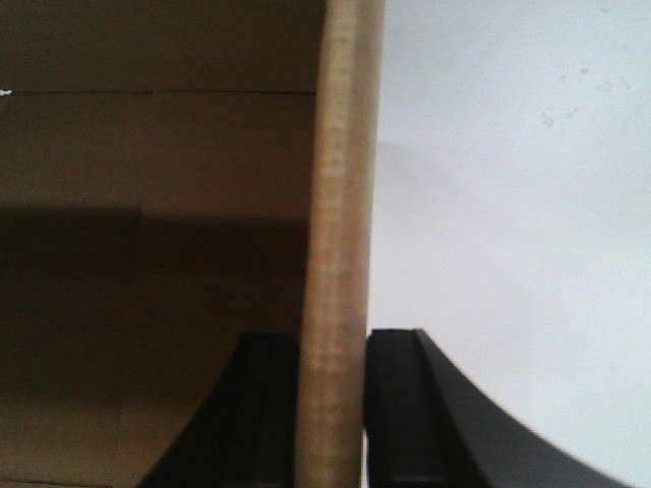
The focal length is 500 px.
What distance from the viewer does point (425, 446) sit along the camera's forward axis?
7.9 centimetres

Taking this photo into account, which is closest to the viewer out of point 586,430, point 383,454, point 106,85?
point 383,454

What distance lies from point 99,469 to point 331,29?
31.5 centimetres

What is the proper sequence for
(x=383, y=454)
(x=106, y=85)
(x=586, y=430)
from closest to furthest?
(x=383, y=454)
(x=586, y=430)
(x=106, y=85)

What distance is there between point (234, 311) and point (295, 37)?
0.172 m

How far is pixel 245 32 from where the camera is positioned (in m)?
0.283

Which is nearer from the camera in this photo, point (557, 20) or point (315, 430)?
point (315, 430)

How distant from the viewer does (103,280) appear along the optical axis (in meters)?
0.340

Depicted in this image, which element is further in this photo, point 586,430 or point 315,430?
point 586,430

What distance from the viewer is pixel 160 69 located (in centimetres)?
33.2

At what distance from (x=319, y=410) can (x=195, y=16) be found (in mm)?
240

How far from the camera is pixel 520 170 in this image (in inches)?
14.02

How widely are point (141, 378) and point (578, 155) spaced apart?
33.0cm

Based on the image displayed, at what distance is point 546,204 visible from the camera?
0.349m

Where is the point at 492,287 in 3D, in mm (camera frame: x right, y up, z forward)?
(113, -40, 336)

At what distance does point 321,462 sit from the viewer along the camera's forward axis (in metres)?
0.086

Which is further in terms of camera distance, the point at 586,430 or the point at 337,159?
the point at 586,430

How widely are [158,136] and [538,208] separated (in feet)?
0.890

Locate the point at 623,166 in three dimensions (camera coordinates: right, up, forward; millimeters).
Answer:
(207, 42, 351)

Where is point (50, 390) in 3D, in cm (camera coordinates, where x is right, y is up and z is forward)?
(-17.3, -10.4, 32.2)

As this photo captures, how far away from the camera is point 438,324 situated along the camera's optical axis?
33.2 centimetres

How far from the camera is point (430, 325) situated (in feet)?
1.087

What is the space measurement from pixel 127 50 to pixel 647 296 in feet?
1.200
